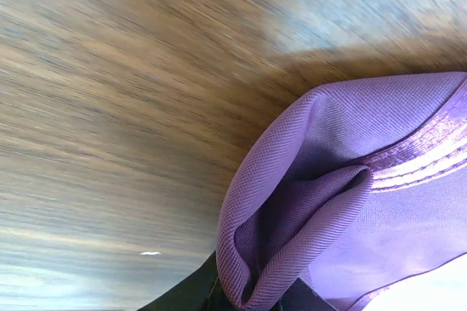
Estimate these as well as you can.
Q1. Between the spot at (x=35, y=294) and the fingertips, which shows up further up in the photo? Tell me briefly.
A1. In the photo, the fingertips appear further up.

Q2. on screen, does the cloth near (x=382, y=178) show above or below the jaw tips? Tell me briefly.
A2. In the image, the cloth near (x=382, y=178) is above the jaw tips.

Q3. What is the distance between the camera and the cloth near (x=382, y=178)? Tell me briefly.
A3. The estimated depth of the cloth near (x=382, y=178) from the camera is 12.5 cm.

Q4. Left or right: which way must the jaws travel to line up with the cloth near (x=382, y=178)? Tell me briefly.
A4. To grasp the cloth near (x=382, y=178), the jaws have to slide right.

